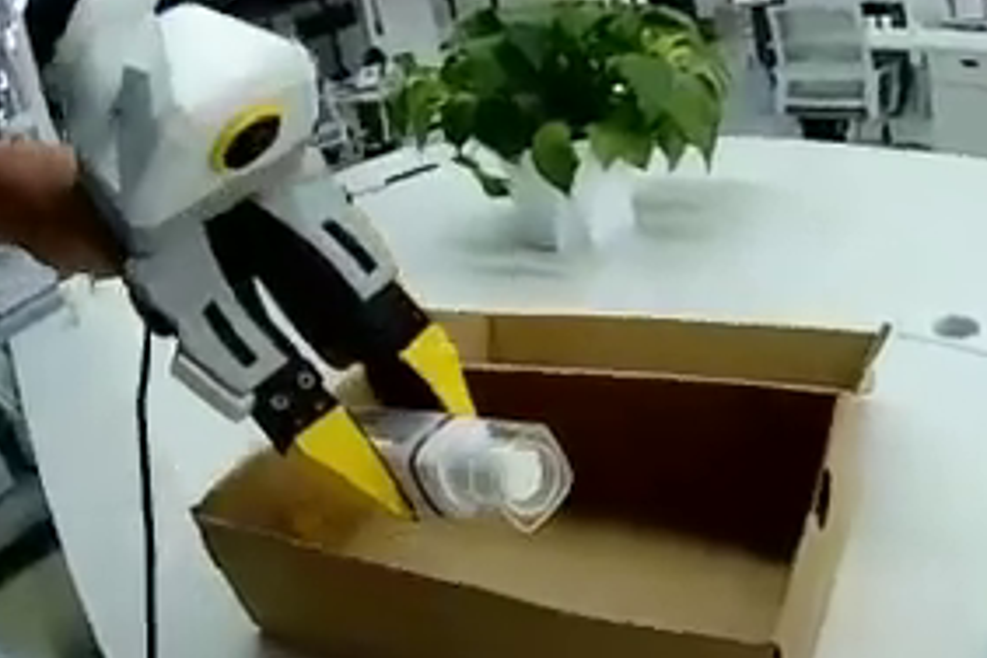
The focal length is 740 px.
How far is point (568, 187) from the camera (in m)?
0.689
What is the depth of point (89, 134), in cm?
16.9
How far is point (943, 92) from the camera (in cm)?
262.2
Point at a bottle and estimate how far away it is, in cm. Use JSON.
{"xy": [467, 470], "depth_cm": 22.7}
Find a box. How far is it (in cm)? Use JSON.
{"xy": [645, 631], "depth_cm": 23.2}
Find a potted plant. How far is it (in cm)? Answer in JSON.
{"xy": [565, 96], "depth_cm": 69.4}
